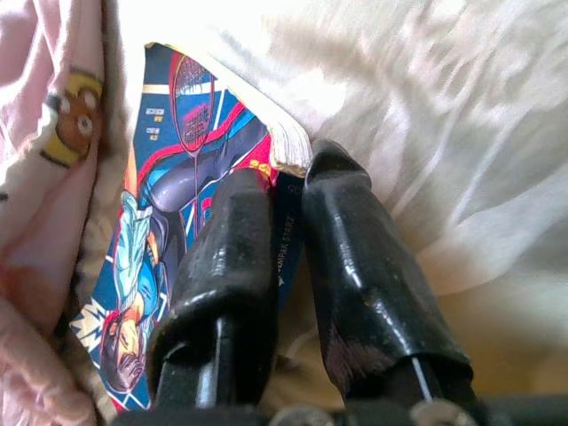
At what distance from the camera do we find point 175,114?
0.180 metres

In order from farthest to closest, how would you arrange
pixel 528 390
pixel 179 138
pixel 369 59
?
pixel 179 138
pixel 369 59
pixel 528 390

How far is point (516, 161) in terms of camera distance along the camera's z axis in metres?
0.085

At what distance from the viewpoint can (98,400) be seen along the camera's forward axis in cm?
24.2

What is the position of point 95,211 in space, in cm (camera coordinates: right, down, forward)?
(-14.8, 0.4, 28.3)

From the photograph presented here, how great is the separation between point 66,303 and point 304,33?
281 mm

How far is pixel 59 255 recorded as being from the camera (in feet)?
0.899

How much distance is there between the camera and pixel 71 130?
10.21 inches

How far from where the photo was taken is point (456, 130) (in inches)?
3.71

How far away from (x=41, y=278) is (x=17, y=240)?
0.119 feet

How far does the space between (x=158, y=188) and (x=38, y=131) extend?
12.9 centimetres

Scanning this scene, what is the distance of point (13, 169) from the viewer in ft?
0.787

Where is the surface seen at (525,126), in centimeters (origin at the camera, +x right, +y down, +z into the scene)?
(5.8, -1.9, 8.4)

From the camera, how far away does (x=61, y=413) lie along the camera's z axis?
248 mm

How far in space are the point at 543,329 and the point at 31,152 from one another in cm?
28.9

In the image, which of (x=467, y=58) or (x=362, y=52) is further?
(x=362, y=52)

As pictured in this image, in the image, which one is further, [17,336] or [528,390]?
[17,336]

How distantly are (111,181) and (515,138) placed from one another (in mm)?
262

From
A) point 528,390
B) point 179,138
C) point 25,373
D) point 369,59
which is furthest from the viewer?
point 25,373

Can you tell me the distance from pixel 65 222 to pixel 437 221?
0.885 ft

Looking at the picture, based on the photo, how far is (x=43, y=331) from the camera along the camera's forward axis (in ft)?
0.919

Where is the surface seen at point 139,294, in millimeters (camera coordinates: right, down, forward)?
(-82, 50, 204)
